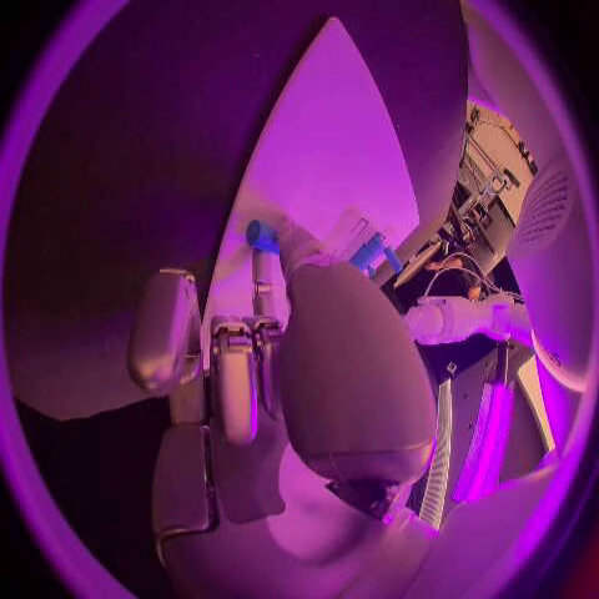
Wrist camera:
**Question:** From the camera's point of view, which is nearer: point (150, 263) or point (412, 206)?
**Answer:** point (150, 263)

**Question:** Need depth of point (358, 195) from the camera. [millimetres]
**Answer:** ~141 millimetres

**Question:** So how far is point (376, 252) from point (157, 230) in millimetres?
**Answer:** ~207 millimetres

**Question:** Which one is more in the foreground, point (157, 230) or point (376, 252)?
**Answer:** point (157, 230)

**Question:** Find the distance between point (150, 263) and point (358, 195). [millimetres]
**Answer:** ~177 millimetres

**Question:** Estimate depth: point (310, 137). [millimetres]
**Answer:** ~80 millimetres

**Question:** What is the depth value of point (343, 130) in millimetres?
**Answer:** ~84 millimetres

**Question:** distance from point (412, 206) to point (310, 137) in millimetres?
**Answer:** ~234 millimetres

